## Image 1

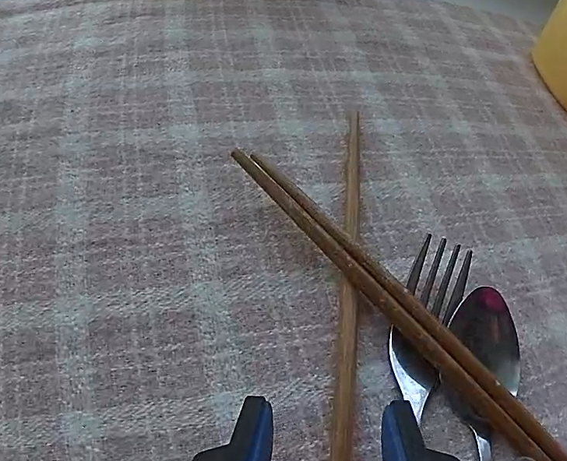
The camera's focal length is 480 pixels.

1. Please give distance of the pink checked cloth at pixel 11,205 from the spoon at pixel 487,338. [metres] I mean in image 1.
0.191
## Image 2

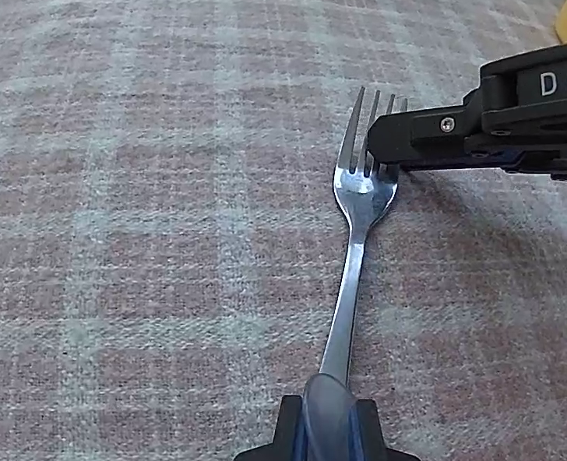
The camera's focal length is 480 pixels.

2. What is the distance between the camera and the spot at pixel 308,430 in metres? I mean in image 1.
0.143
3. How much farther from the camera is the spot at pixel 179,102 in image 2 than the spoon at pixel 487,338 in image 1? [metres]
0.030
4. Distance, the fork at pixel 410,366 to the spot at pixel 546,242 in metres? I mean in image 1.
0.109
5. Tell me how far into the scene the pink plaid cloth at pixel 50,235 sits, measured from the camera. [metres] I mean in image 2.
0.148
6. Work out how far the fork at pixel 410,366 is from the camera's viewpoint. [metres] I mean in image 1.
0.159
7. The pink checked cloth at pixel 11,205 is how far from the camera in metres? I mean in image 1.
0.169
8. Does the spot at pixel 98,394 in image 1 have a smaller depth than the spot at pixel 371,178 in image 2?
yes
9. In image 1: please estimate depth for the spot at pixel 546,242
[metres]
0.212
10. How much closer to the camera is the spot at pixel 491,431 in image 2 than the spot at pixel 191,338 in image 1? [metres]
0.023
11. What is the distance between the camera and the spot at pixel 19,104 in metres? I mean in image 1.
0.199
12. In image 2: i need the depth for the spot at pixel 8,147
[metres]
0.167
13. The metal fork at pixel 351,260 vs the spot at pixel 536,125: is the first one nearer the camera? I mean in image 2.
no
